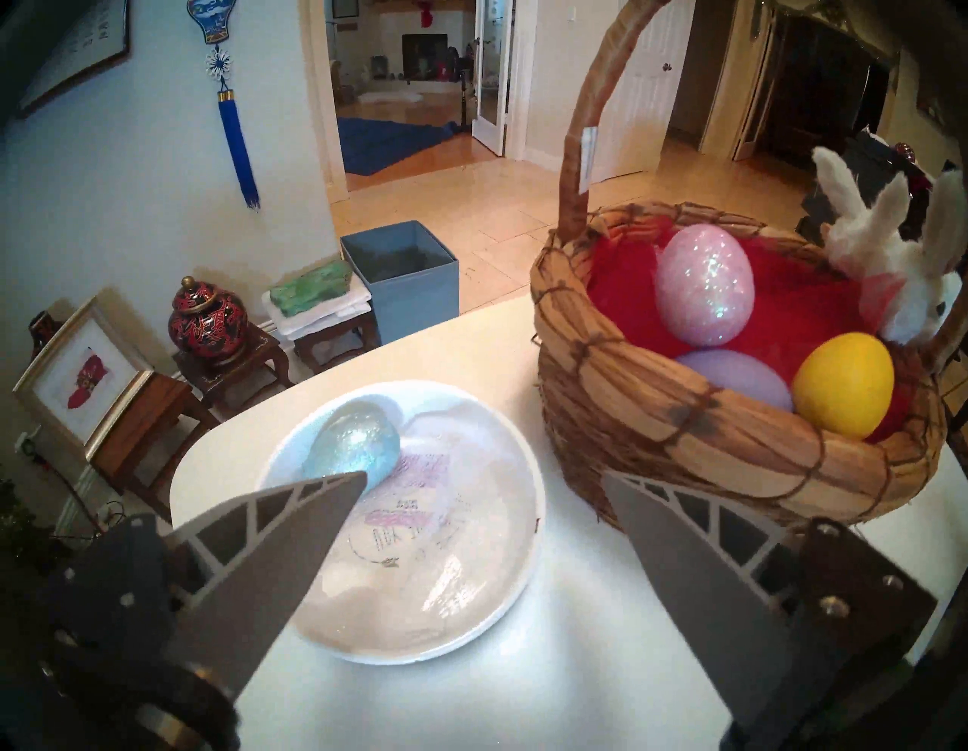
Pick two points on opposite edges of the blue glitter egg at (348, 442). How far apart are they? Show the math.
Actual span ≈ 4.4 cm
Edges: (320, 428), (395, 465)
Span in the image = sqrt((395 - 320)^2 + (465 - 428)^2) = 84 px
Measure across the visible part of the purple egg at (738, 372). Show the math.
Actual span ≈ 4.2 cm
Edges: (685, 354), (789, 391)
Span in the image = sqrt((789 - 685)^2 + (391 - 354)^2) = 110 px
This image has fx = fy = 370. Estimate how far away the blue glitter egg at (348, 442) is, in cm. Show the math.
Depth = focal length * actual span / span in the image = 370 * 4.4 / 84 = 19.4 cm
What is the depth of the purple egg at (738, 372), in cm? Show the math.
Depth = focal length * actual span / span in the image = 370 * 4.2 / 110 = 14.1 cm
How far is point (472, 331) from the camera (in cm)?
32.3
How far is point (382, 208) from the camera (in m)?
2.33
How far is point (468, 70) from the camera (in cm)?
336.1
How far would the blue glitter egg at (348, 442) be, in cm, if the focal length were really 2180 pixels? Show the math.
Depth = focal length * actual span / span in the image = 2180 * 4.4 / 84 = 114.2 cm
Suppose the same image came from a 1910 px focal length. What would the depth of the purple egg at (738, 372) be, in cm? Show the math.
Depth = focal length * actual span / span in the image = 1910 * 4.2 / 110 = 72.9 cm
